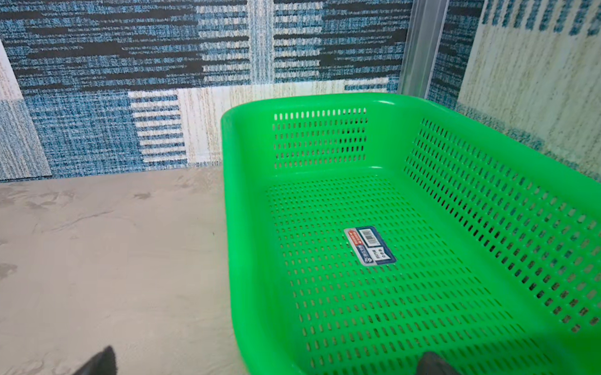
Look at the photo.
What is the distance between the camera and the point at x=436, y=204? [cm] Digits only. 37.1
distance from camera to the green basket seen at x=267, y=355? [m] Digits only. 0.117
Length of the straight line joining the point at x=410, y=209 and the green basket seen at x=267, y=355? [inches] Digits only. 11.7
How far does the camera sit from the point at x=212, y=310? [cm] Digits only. 24.5
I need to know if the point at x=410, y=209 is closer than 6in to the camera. nope
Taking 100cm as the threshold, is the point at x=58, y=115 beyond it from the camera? nope
